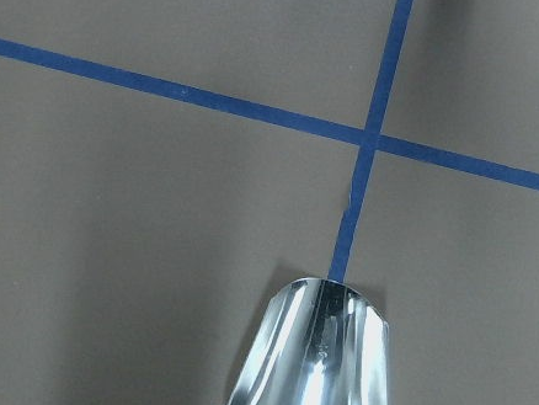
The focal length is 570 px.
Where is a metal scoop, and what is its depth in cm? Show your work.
Position in the image: (311, 384)
Opposite edges: (245, 362), (385, 362)
Size in the image = 385 - 245 = 140 px
Physical size ≈ 8.1 cm
Distance = focal length · physical size / size in the image = 570 · 8.1 / 140 = 33.0 cm
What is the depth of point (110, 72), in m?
0.347
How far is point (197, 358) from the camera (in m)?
0.340
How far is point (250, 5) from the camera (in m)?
0.352
